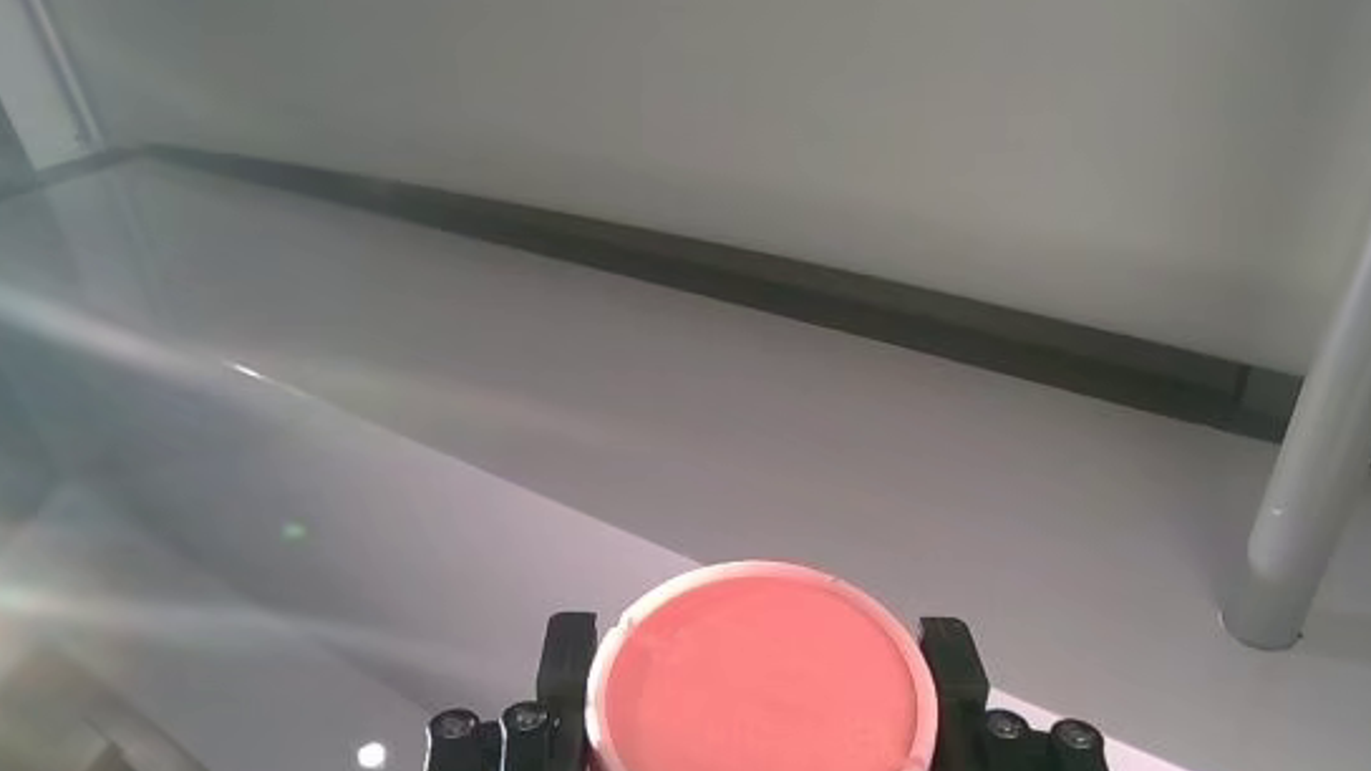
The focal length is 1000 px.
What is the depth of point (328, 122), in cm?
135.0
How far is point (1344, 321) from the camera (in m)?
0.540
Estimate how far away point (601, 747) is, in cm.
15.1
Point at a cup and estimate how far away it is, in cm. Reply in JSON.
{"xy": [757, 714], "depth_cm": 15.5}
